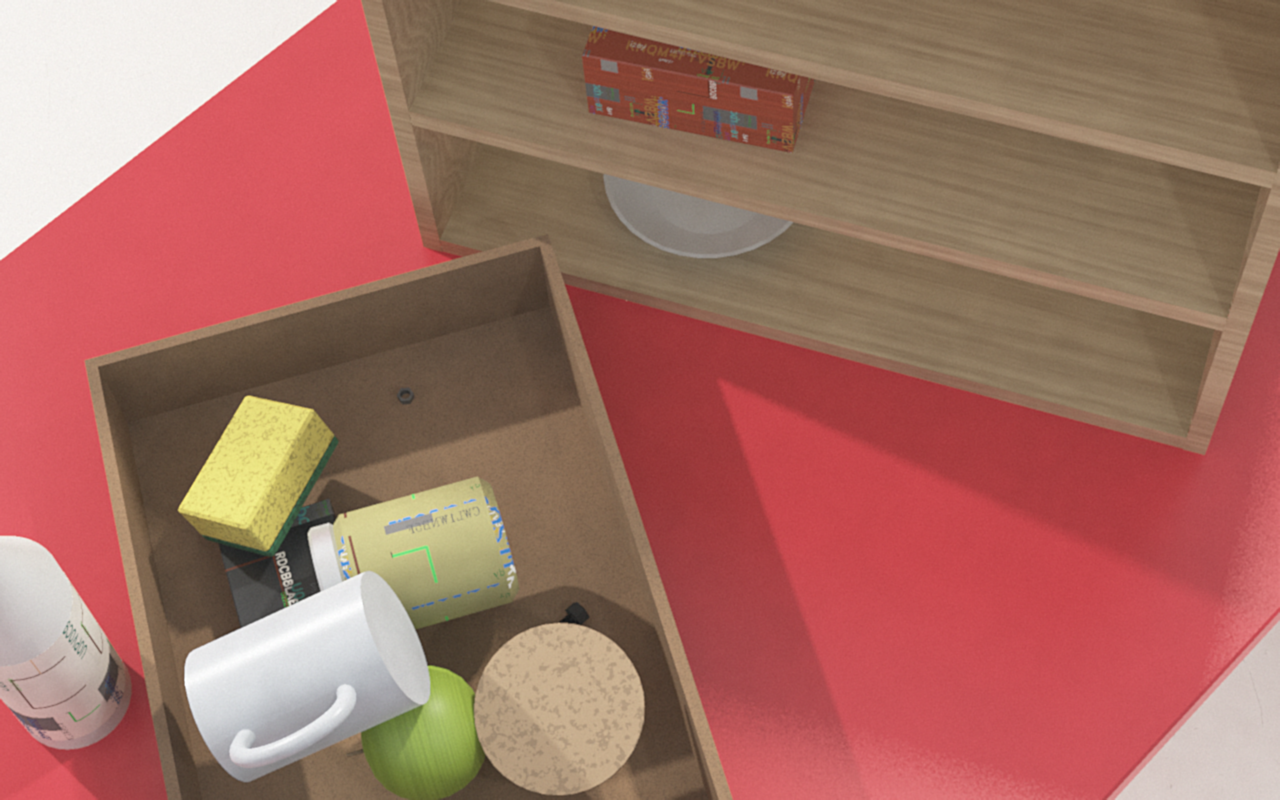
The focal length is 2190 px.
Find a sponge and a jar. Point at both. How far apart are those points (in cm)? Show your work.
Sponge: at (259, 475), depth ≈ 131.4 cm
Jar: at (424, 551), depth ≈ 125.9 cm
Offset in the image plane ≈ 11.2 cm
Depth offset = 131.4 - 125.9 = 5.5 cm
Distance = √(offset in the image plane² + depth offset²) = √(11.2² + 5.5²) = 12.5 cm
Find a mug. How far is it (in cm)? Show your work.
Location: (306, 677)
Opposite edges: (197, 725), (414, 629)
Size in pixels = √((414 - 197)² + (725 - 629)²) = 237 px
Real size ≈ 13.1 cm
Distance from the camera = focal length × real size / size in pixels = 2190 × 13.1 / 237 = 121.1 cm
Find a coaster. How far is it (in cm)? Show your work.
Location: (559, 709)
Opposite edges: (521, 633), (597, 785)
Size in pixels = √((597 - 521)² + (785 - 633)²) = 170 px
Real size ≈ 9.7 cm
Distance from the camera = focal length × real size / size in pixels = 2190 × 9.7 / 170 = 125.0 cm
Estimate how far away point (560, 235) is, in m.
1.465
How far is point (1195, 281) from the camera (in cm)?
125.5
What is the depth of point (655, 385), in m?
1.420
